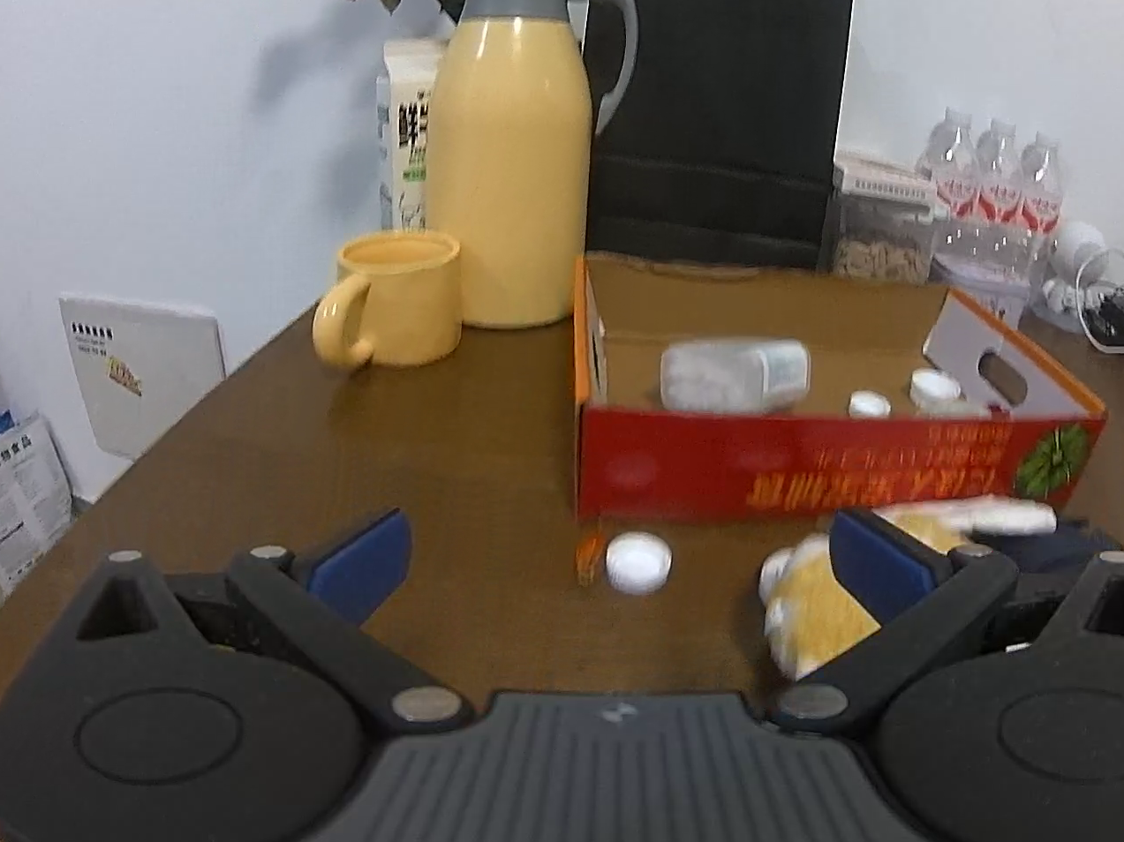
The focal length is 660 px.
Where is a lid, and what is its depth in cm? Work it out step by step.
Pixel: (637, 559)
Endpoints: (606, 563), (670, 563)
Span in the image = 670 - 606 = 64 px
True span ~ 3.0 cm
Depth = focal length * true span / span in the image = 660 * 3.0 / 64 = 30.9 cm
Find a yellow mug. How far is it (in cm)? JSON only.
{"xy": [393, 307], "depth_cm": 43.9}
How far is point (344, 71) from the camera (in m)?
0.702
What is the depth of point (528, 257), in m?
0.511
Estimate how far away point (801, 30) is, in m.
0.543
